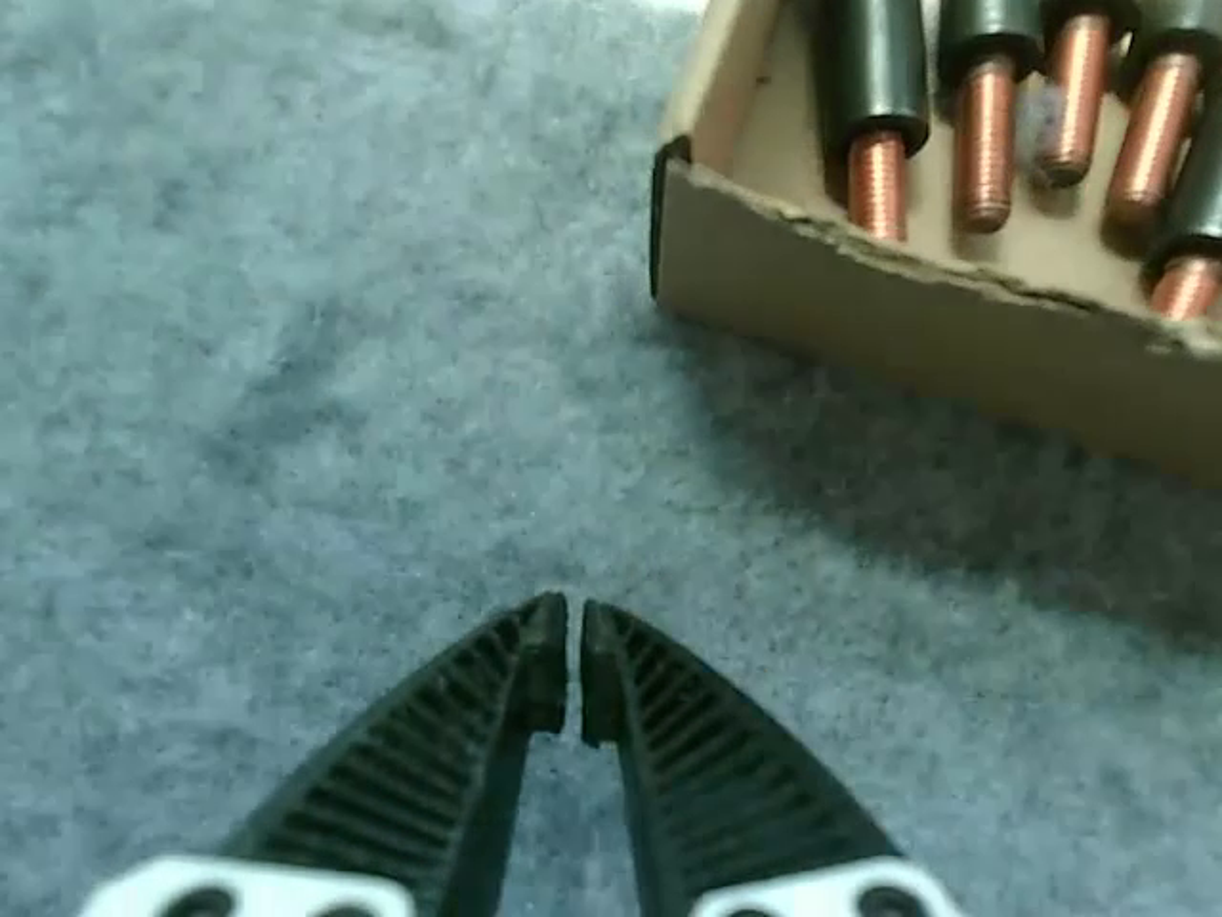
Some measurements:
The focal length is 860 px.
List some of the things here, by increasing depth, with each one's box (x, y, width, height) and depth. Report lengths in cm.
1. cardboard box: [651, 0, 571, 485], 11.1 cm
2. black copper threaded bolt: [817, 0, 113, 241], 14.8 cm
3. black copper threaded bolt: [1106, 0, 116, 233], 15.2 cm
4. black copper threaded bolt: [938, 0, 105, 233], 15.3 cm
5. black copper threaded bolt: [1037, 0, 103, 187], 15.5 cm

